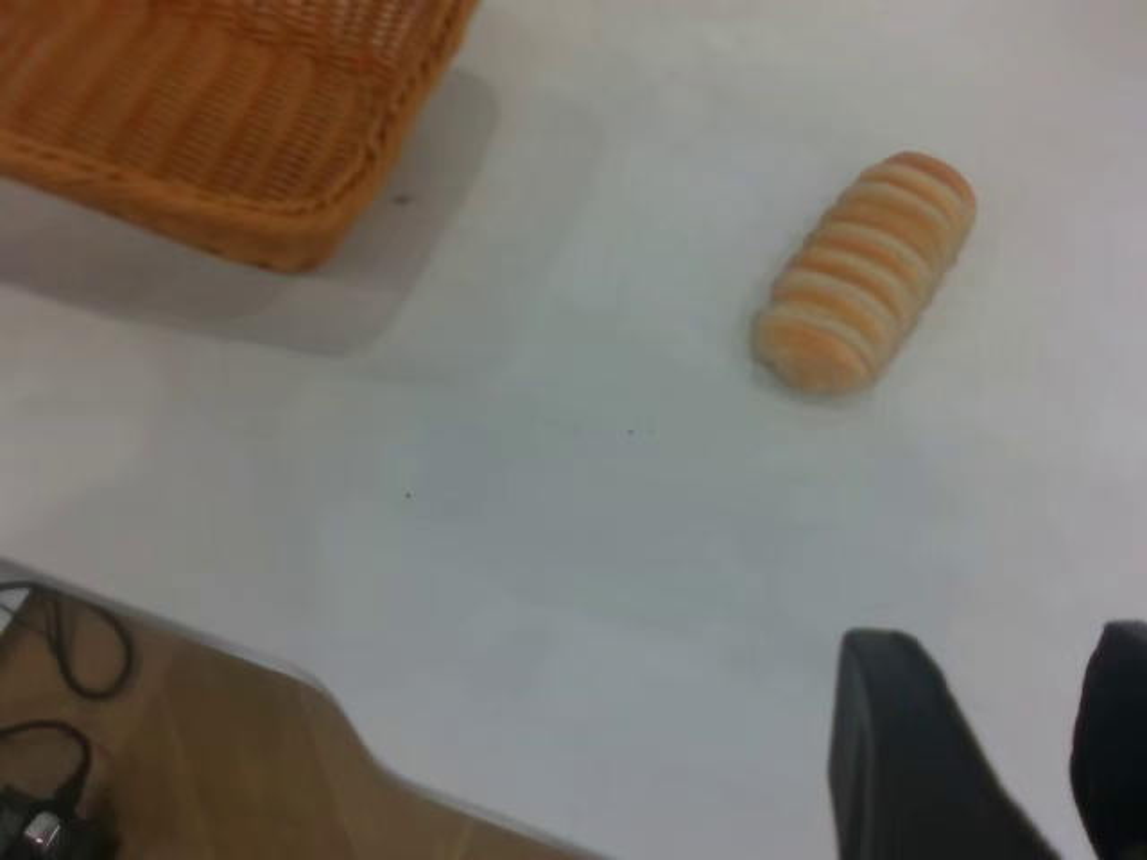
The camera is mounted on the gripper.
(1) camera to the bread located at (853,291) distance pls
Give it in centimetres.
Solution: Approx. 48.3 centimetres.
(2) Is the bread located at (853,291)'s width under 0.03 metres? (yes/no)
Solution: No.
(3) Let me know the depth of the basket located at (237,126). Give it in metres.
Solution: Approx. 0.559 metres.
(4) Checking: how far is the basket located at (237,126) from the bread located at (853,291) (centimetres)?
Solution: Approx. 31.8 centimetres.
